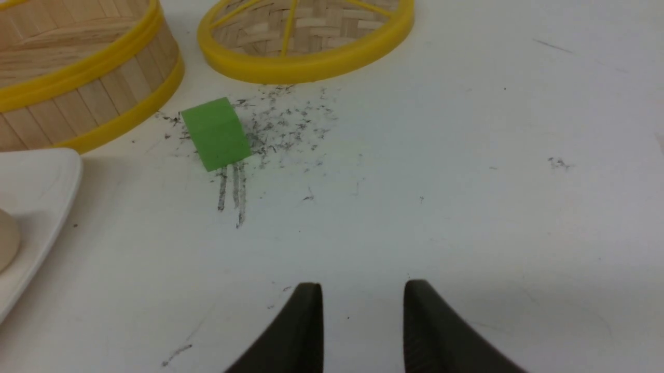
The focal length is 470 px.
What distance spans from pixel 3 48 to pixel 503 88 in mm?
492

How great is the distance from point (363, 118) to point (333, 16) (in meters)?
0.13

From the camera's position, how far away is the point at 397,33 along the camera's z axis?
1.402 feet

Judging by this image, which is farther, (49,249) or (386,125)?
(386,125)

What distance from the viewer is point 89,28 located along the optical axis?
493 mm

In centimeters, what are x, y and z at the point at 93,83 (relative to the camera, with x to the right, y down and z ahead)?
(-18.8, -8.4, 35.7)

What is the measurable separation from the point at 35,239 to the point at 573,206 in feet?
1.09

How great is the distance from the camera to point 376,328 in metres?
0.23

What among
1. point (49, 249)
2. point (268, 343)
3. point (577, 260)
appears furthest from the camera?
point (49, 249)

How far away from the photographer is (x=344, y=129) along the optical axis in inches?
14.00

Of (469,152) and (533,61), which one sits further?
(533,61)

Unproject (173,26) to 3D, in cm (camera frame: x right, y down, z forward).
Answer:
(-19.2, -19.3, 53.9)

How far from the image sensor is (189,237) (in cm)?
29.6

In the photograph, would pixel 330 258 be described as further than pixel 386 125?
No

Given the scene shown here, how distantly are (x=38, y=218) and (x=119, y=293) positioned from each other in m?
0.10

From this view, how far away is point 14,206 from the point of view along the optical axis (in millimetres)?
330

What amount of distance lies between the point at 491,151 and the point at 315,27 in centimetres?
20.7

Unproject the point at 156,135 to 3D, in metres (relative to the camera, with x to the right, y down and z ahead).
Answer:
(-0.150, -0.048, 0.383)

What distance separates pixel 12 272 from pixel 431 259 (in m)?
0.25

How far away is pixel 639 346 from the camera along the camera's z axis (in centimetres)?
21.0

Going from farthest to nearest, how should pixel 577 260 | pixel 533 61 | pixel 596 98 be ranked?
1. pixel 533 61
2. pixel 596 98
3. pixel 577 260

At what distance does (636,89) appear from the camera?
34.2cm

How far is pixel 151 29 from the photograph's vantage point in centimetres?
39.3
